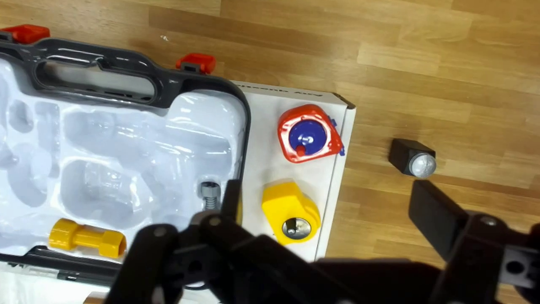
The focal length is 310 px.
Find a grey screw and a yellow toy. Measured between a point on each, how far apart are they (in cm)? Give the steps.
Grey screw: at (211, 192), depth ≈ 29.0 cm
Yellow toy: at (291, 211), depth ≈ 31.5 cm
Gap across the image ≈ 8.0 cm
Depth gap = 31.5 - 29.0 = 2.5 cm
Total distance = sqrt(gap across the image^2 + depth gap^2) = sqrt(8.0^2 + 2.5^2) = 8.4 cm
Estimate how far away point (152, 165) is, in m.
0.321
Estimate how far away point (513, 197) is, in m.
0.468
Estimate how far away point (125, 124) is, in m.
0.306
